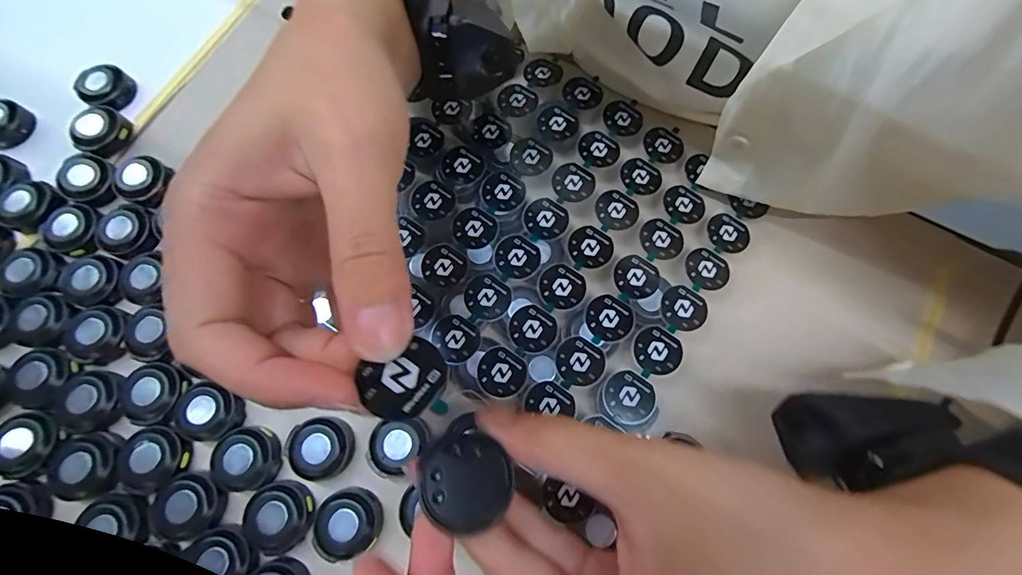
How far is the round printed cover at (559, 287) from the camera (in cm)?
23.3
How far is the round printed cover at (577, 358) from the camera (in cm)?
22.2
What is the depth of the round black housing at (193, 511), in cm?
21.0
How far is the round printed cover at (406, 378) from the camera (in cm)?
12.1
